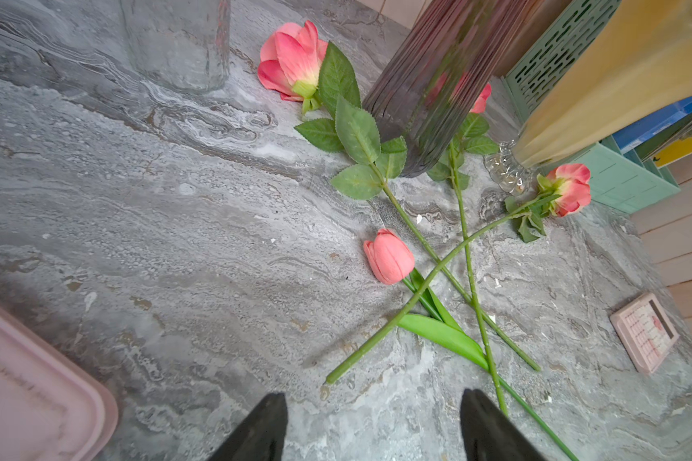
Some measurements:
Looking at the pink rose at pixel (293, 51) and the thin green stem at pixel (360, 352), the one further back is the pink rose.
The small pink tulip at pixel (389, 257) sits 0.22 m from the camera.
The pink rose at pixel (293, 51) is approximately 0.05 m in width.
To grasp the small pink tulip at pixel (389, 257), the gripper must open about 0.03 m.
